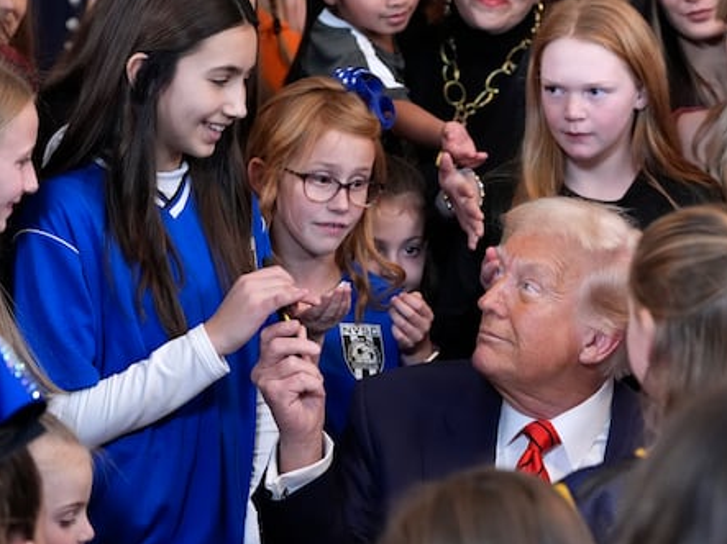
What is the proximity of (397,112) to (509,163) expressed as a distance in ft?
1.20

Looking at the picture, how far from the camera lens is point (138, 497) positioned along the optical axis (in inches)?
129

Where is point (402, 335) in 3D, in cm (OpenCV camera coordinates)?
(8, 13, 370)

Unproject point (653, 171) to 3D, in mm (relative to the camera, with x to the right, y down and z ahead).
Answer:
(647, -225, 3918)

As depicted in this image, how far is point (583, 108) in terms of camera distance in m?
3.82

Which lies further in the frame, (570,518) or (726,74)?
(726,74)

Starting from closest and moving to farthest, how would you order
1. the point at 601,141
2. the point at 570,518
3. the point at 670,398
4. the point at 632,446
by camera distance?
the point at 570,518, the point at 670,398, the point at 632,446, the point at 601,141

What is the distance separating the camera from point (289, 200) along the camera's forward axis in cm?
381

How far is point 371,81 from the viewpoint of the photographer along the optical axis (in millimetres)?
3994

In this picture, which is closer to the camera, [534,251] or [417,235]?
[534,251]

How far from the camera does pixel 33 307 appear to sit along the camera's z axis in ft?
10.6

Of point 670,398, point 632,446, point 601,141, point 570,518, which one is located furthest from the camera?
point 601,141

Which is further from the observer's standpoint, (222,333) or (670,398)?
(222,333)

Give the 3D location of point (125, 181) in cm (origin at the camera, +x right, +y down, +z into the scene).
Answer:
(-45, -17, 333)

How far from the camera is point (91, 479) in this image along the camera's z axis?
2870 millimetres

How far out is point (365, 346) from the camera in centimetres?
378

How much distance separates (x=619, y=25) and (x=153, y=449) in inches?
55.2

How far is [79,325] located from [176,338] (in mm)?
183

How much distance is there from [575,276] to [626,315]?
12 centimetres

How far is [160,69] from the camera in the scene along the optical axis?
338 cm

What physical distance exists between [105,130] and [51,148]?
15 centimetres

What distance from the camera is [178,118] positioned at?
11.1 feet

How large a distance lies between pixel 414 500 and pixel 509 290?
1234mm
